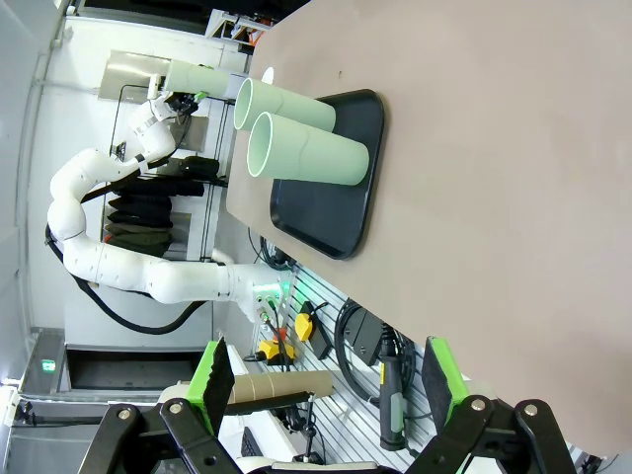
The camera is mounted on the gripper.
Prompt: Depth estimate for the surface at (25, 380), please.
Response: 281.4 centimetres

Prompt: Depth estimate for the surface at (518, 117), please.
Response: 30.2 centimetres

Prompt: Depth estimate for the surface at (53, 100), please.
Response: 301.2 centimetres

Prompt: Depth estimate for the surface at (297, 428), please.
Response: 91.7 centimetres

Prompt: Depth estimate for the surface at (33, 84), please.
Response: 259.2 centimetres

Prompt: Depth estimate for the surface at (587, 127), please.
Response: 23.9 centimetres

